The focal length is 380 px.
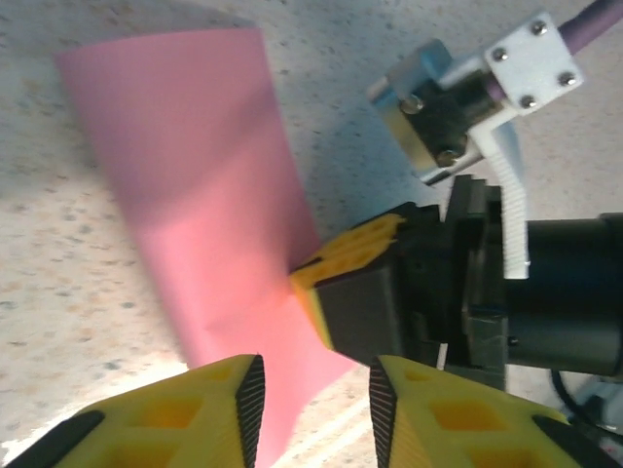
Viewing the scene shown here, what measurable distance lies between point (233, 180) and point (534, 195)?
26.2 centimetres

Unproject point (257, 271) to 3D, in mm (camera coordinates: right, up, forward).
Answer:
(-26, -18, 184)

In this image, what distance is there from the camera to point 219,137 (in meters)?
0.17

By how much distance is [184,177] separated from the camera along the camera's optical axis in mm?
158

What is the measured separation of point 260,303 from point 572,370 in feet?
0.43

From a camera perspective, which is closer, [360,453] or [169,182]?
[169,182]

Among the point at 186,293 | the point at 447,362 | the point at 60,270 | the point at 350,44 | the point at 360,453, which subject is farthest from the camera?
the point at 360,453

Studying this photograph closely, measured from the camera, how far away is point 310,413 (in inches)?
8.54

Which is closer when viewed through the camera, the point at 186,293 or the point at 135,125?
the point at 135,125

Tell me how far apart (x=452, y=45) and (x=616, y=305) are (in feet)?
0.61

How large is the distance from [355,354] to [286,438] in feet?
0.25

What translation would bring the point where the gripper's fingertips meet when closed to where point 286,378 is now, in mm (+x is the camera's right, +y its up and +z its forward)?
(-14, -43, 108)

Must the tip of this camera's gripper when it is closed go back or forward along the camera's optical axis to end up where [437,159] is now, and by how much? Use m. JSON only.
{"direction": "forward", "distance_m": 0.023}

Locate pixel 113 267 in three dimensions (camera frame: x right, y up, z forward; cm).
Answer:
(-8.0, -1.4, 15.3)

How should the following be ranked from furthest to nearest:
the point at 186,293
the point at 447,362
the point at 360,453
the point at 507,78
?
the point at 360,453
the point at 186,293
the point at 447,362
the point at 507,78

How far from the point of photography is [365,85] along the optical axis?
207 mm

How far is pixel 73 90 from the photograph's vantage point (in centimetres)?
13.7

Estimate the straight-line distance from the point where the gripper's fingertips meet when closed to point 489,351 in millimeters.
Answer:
54

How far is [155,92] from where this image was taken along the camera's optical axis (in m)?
0.15

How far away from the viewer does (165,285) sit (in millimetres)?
163

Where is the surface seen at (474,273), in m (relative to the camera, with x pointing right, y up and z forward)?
(0.054, -0.013, 0.124)

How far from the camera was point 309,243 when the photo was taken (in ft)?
0.66

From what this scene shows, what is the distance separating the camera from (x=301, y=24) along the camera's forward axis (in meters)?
0.18

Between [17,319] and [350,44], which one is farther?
[350,44]

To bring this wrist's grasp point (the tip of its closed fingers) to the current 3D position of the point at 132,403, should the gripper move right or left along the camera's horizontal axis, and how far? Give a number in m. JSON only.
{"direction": "left", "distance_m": 0.032}

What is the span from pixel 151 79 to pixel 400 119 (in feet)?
0.32

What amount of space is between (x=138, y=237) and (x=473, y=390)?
13.6 cm
